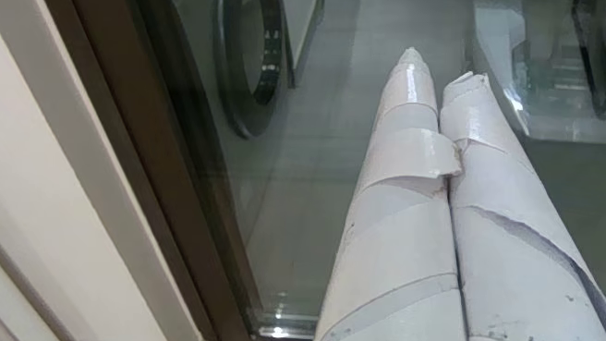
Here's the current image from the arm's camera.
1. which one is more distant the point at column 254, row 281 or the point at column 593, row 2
The point at column 254, row 281 sits farther back.
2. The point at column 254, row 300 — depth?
The camera is 1.275 m from the point at column 254, row 300.
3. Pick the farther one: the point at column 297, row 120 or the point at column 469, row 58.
The point at column 297, row 120.
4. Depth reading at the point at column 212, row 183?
1.014 m, roughly.
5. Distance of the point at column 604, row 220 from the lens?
Approximately 0.924 m.
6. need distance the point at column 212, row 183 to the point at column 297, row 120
About 0.205 m, straight-line.
